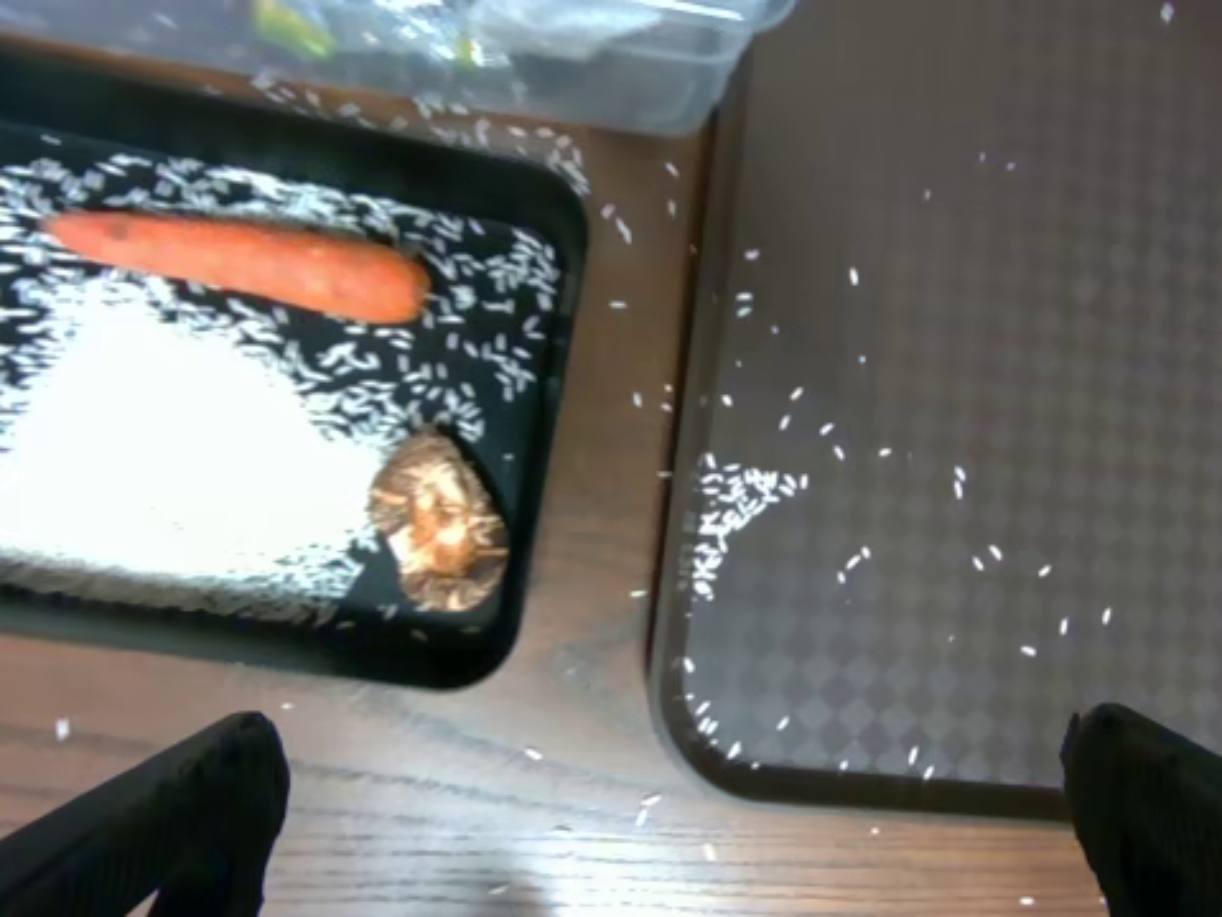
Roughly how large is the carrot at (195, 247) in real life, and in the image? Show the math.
Actual size ≈ 13.9 cm
Opposite edges: (50, 218), (426, 294)
Size in the image = sqrt((426 - 50)^2 + (294 - 218)^2) = 384 px
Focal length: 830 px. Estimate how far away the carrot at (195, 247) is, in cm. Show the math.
Depth = focal length * actual size / size in the image = 830 * 13.9 / 384 = 30.0 cm
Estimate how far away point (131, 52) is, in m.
0.313
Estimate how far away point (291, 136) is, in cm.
31.4
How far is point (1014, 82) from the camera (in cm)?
37.2
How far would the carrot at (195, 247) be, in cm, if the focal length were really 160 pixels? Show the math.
Depth = focal length * actual size / size in the image = 160 * 13.9 / 384 = 5.8 cm
